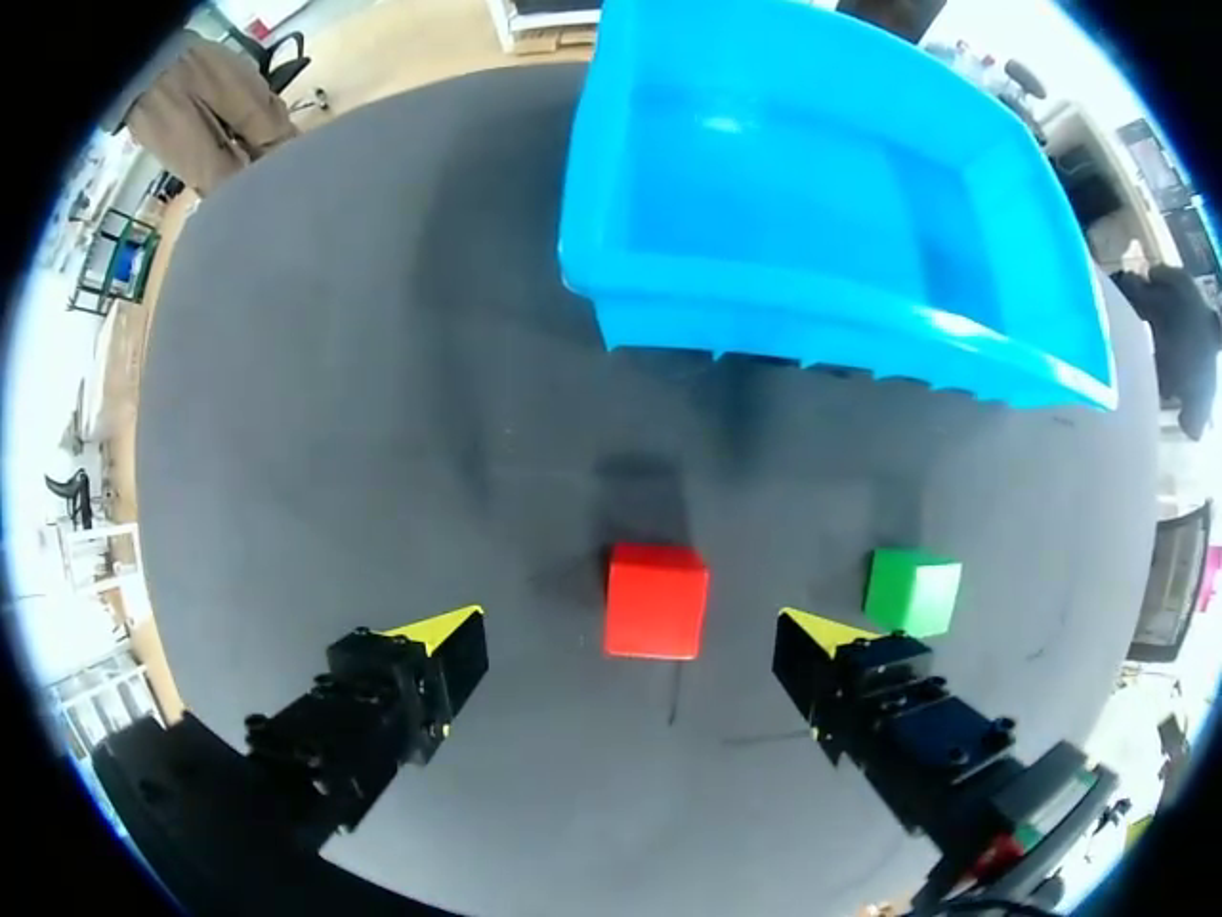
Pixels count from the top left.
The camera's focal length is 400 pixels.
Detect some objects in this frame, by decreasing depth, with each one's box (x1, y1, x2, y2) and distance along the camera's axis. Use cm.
1. red cube: [603, 544, 708, 659], 11.2 cm
2. green cube: [865, 548, 962, 638], 11.2 cm

